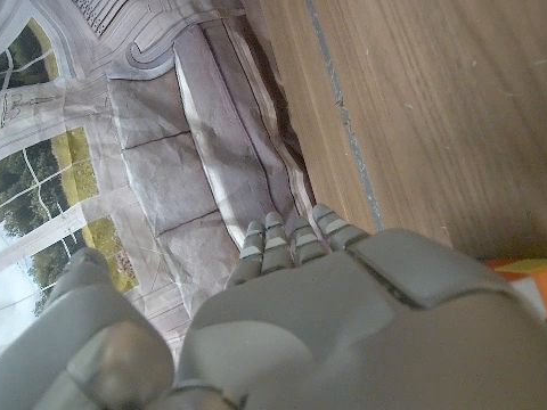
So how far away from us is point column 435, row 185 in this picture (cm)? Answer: Somewhere near 18.5 cm.
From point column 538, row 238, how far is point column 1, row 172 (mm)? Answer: 775 mm or so.
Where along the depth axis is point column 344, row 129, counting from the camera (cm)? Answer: Approximately 31.0 cm.
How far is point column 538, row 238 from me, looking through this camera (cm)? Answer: Close to 12.9 cm.
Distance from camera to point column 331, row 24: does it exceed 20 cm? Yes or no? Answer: Yes
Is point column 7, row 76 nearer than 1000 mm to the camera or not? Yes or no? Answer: Yes
